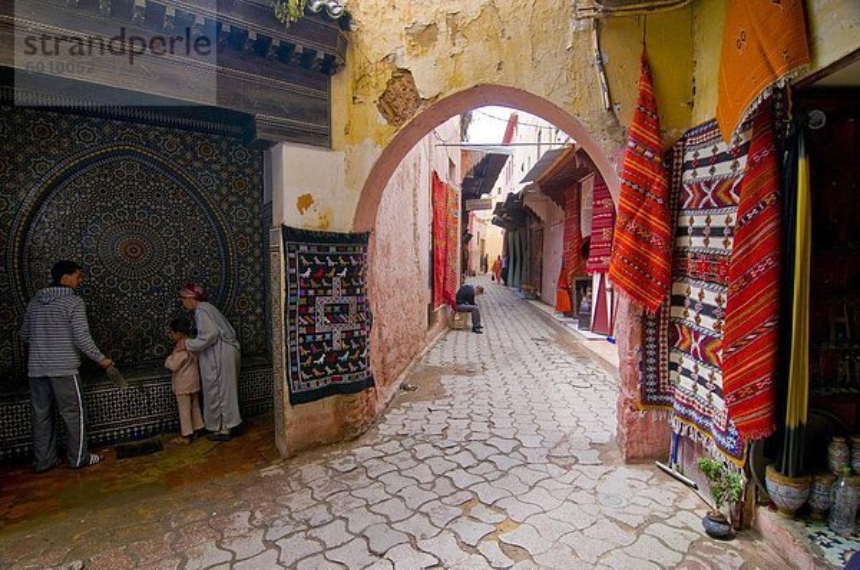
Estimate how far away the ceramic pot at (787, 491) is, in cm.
233.2
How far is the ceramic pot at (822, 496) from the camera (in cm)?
231.1
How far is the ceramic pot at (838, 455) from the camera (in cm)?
231.2
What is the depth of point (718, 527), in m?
2.51
